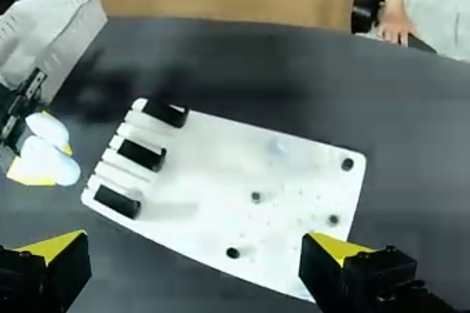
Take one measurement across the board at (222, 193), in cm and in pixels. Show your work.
True span: about 15.8 cm
Opposite edges: (198, 261), (247, 124)
Span in pixels = sqrt((247 - 198)^2 + (261 - 124)^2) = 145 px
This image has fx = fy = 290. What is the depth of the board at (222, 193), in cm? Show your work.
Depth = focal length * true span / span in pixels = 290 * 15.8 / 145 = 31.6 cm
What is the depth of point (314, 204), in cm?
26.9
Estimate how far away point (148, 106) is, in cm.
35.1
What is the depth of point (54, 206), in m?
0.349
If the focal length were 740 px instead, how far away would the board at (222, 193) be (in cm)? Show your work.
Depth = focal length * true span / span in pixels = 740 * 15.8 / 145 = 80.6 cm
